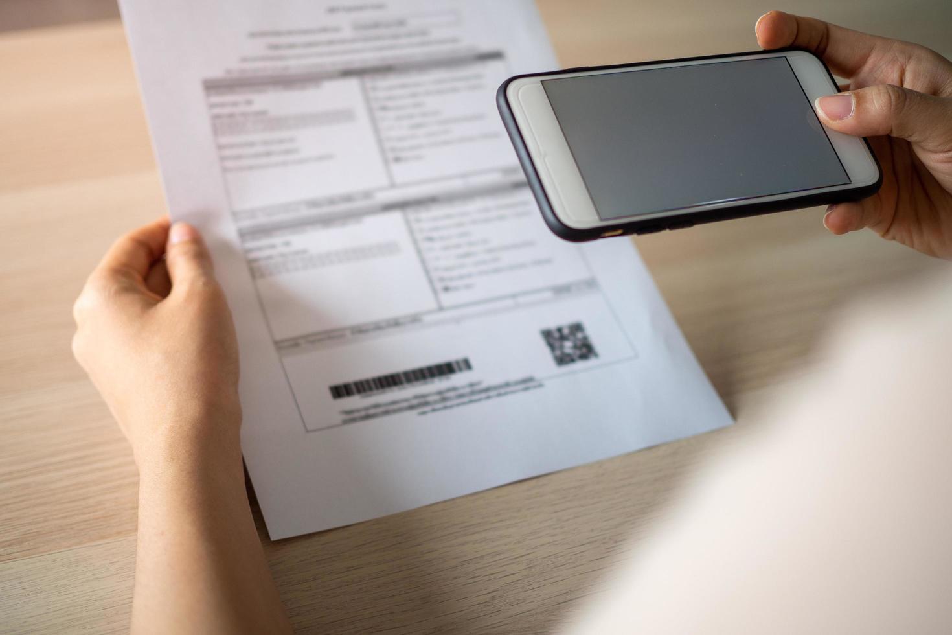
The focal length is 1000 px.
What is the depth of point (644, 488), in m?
0.436
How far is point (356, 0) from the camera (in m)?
0.554
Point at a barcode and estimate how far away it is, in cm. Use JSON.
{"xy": [399, 379], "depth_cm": 45.5}
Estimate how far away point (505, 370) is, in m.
0.464
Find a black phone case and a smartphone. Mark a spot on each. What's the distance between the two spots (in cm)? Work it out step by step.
Black phone case: at (679, 217), depth ~ 39.7 cm
Smartphone: at (680, 141), depth ~ 41.0 cm
Offset in the image plane ~ 3.3 cm
Depth offset = 41.0 - 39.7 = 1.3 cm
Total distance = sqrt(offset in the image plane**2 + depth offset**2) = sqrt(3.3**2 + 1.3**2) = 3.5 cm
